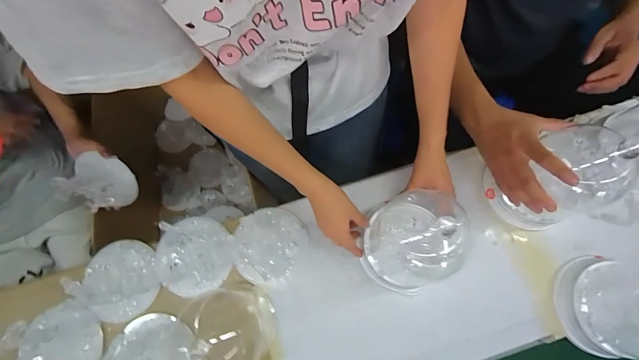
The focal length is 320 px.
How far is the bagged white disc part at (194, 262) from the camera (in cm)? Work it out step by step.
Opposite edges: (193, 216), (193, 297)
Real size ≈ 13.8 cm
Size in the image = 297 - 216 = 81 px
Distance = focal length · real size / size in the image = 320 · 13.8 / 81 = 54.5 cm
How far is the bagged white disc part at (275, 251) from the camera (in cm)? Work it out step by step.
Opposite edges: (271, 207), (271, 286)
Real size ≈ 13.5 cm
Size in the image = 286 - 207 = 79 px
Distance = focal length · real size / size in the image = 320 · 13.5 / 79 = 54.7 cm
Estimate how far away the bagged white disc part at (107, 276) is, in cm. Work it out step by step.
Opposite edges: (83, 304), (154, 251)
Real size ≈ 14.7 cm
Size in the image = √((154 - 83)² + (304 - 251)²) = 89 px
Distance = focal length · real size / size in the image = 320 · 14.7 / 89 = 52.9 cm
